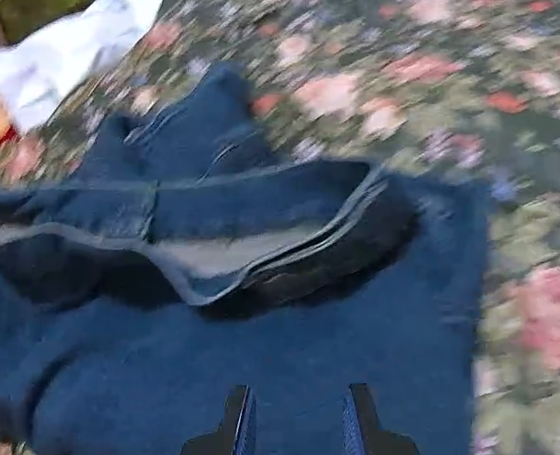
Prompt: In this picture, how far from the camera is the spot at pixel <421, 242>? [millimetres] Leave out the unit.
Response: 255

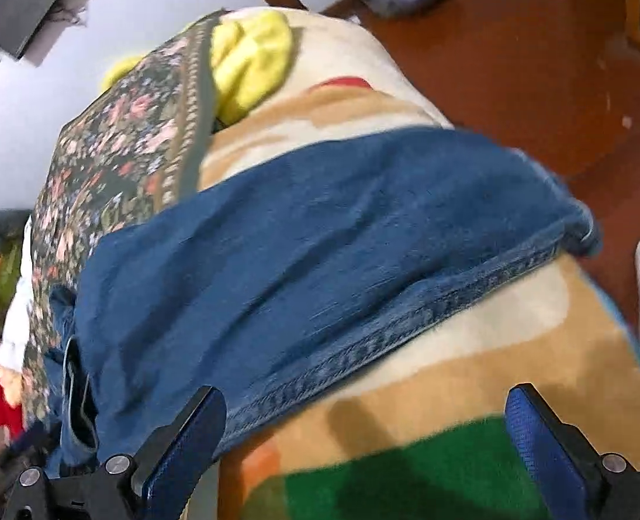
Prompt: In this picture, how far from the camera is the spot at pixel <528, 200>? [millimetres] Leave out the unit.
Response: 185

